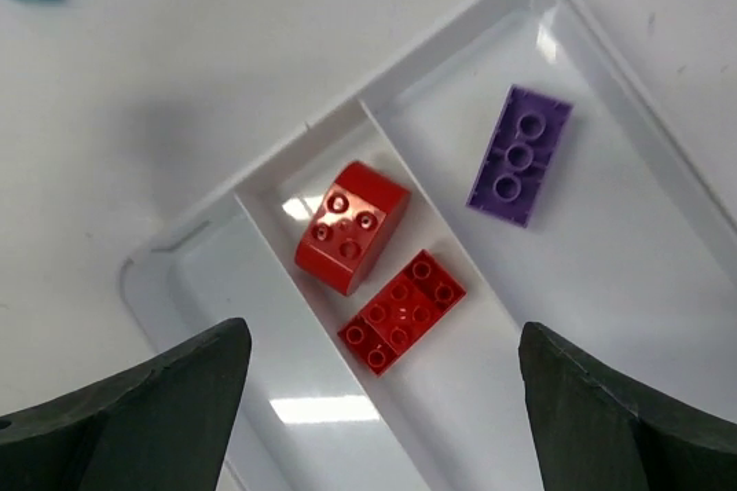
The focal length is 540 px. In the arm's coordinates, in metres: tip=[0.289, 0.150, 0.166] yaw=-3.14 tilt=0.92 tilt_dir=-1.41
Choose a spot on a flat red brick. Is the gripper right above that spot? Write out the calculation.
Flat red brick: pixel (403, 311)
Where the gripper would land: (445, 311)
Error right in the image ~ -0.021 m
Error up in the image ~ 0.000 m
Image right, in the arm's axes = (cos(yaw), sin(yaw)) = (cos(-3.14), sin(-3.14)) = (-1.000, -0.002)
Image up, in the arm's axes = (-sin(yaw), cos(yaw)) = (0.002, -1.000)
Move = error right * image right + error up * image up = -0.021 * (-1.000, -0.002) + 0.000 * (0.002, -1.000) = (0.021, 0.000) m
Goal = tip + move = (0.289, 0.150) + (0.021, 0.000) = (0.310, 0.150) m
Distance to move = sqrt(0.021**2 + 0.000**2) = 0.021 m
Lined up (within 0.02 m)? 0.021 >= 0.02, so no
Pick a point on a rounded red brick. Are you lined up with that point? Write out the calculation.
Rounded red brick: pixel (352, 226)
Where the gripper would land: (445, 311)
Error right in the image ~ -0.041 m
Error up in the image ~ 0.041 m
Image right, in the arm's axes = (cos(yaw), sin(yaw)) = (cos(-3.14), sin(-3.14)) = (-1.000, -0.002)
Image up, in the arm's axes = (-sin(yaw), cos(yaw)) = (0.002, -1.000)
Move = error right * image right + error up * image up = -0.041 * (-1.000, -0.002) + 0.041 * (0.002, -1.000) = (0.041, -0.041) m
Goal = tip + move = (0.289, 0.150) + (0.041, -0.041) = (0.330, 0.109) m
Distance to move = sqrt(0.041**2 + (-0.041)**2) = 0.058 m
Lined up (within 0.02 m)? 0.058 >= 0.02, so no
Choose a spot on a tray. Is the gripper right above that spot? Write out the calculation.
Tray: pixel (186, 252)
Where the gripper would land: (445, 311)
Error right in the image ~ -0.147 m
Error up in the image ~ 0.031 m
Image right, in the arm's axes = (cos(yaw), sin(yaw)) = (cos(-3.14), sin(-3.14)) = (-1.000, -0.002)
Image up, in the arm's axes = (-sin(yaw), cos(yaw)) = (0.002, -1.000)
Move = error right * image right + error up * image up = -0.147 * (-1.000, -0.002) + 0.031 * (0.002, -1.000) = (0.147, -0.031) m
Goal = tip + move = (0.289, 0.150) + (0.147, -0.031) = (0.436, 0.119) m
Distance to move = sqrt(0.147**2 + (-0.031)**2) = 0.150 m
Lined up (within 0.02 m)? 0.150 >= 0.02, so no
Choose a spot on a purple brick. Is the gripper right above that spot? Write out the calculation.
Purple brick: pixel (521, 156)
Where the gripper would land: (445, 311)
Error right in the image ~ 0.038 m
Error up in the image ~ 0.077 m
Image right, in the arm's axes = (cos(yaw), sin(yaw)) = (cos(-3.14), sin(-3.14)) = (-1.000, -0.002)
Image up, in the arm's axes = (-sin(yaw), cos(yaw)) = (0.002, -1.000)
Move = error right * image right + error up * image up = 0.038 * (-1.000, -0.002) + 0.077 * (0.002, -1.000) = (-0.038, -0.077) m
Goal = tip + move = (0.289, 0.150) + (-0.038, -0.077) = (0.251, 0.073) m
Distance to move = sqrt((-0.038)**2 + (-0.077)**2) = 0.086 m
Lined up (within 0.02 m)? 0.086 >= 0.02, so no
